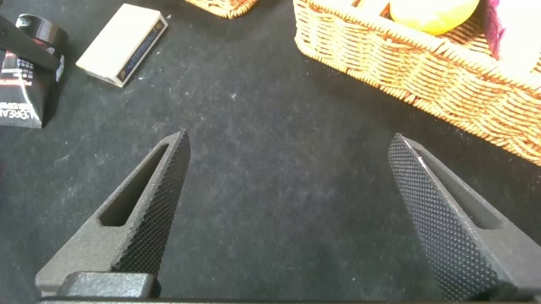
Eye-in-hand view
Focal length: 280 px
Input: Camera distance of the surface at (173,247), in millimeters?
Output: around 219 mm
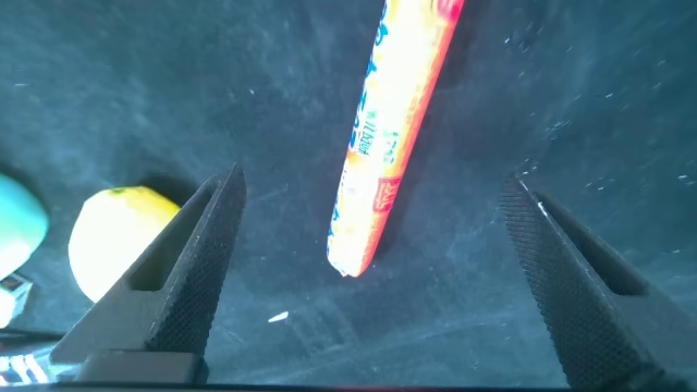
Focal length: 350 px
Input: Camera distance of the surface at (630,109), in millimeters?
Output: around 146 mm
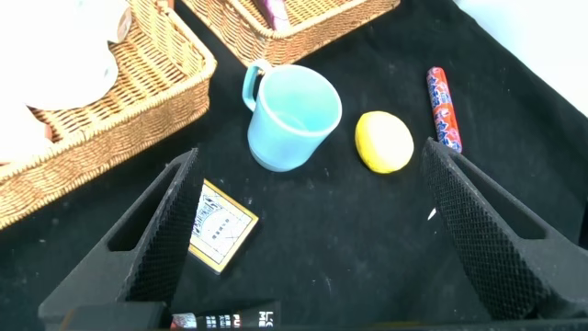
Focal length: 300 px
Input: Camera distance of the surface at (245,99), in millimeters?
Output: around 330 mm
